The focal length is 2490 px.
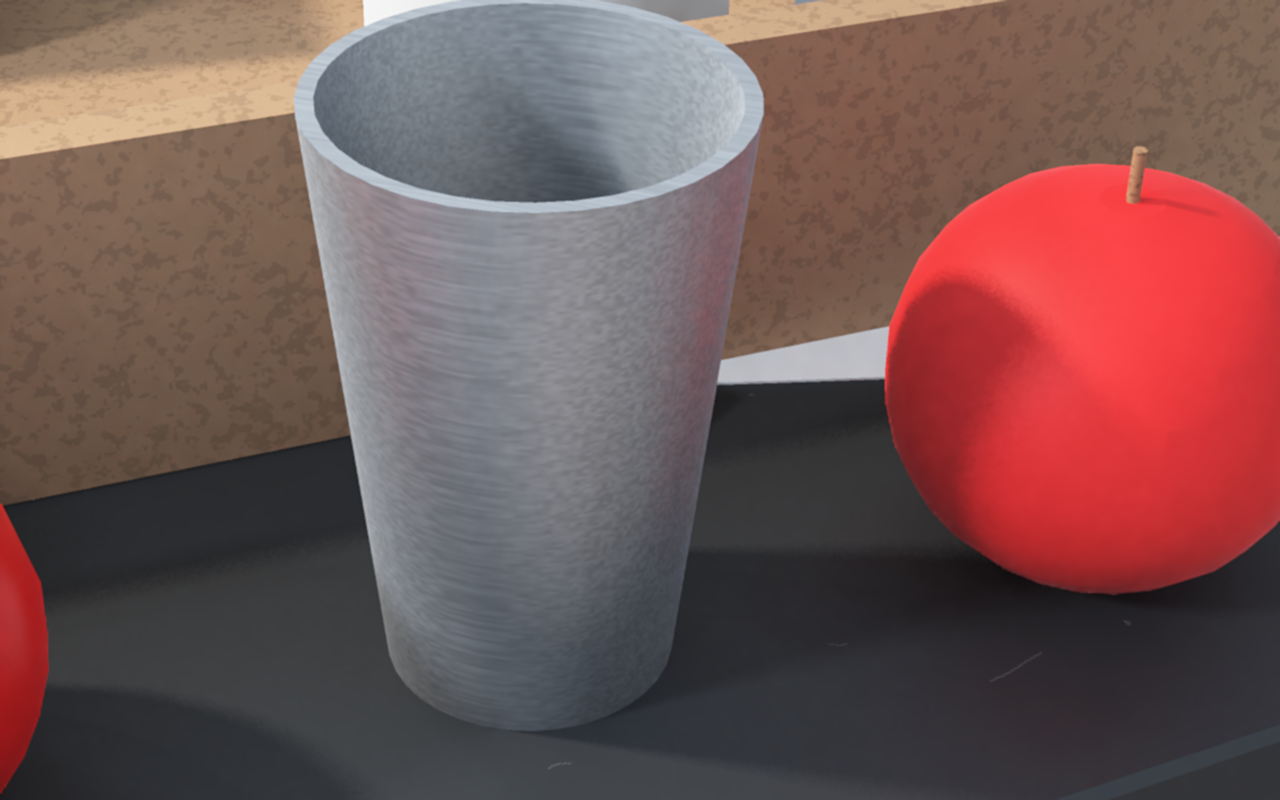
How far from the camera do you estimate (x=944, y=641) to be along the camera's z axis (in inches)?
18.05

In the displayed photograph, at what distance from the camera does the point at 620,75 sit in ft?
1.397

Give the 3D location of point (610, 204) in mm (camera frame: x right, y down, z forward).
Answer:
(-4, -29, 367)

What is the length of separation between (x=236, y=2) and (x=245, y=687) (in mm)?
277

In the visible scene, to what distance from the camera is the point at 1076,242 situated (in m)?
0.435

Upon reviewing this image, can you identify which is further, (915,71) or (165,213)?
(915,71)

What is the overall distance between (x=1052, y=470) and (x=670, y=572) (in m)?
0.068

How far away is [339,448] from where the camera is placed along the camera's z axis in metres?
0.504

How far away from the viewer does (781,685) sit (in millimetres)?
447

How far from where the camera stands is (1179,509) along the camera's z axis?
1.416 feet

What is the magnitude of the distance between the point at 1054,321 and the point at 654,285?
0.276ft

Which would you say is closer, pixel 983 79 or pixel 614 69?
pixel 614 69

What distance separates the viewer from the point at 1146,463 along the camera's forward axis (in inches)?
16.79

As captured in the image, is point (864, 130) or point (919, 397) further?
point (864, 130)

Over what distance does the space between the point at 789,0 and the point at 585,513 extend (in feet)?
1.000

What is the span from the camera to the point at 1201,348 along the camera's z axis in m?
0.425

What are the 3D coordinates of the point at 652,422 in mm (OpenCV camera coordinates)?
(2, 4, 400)
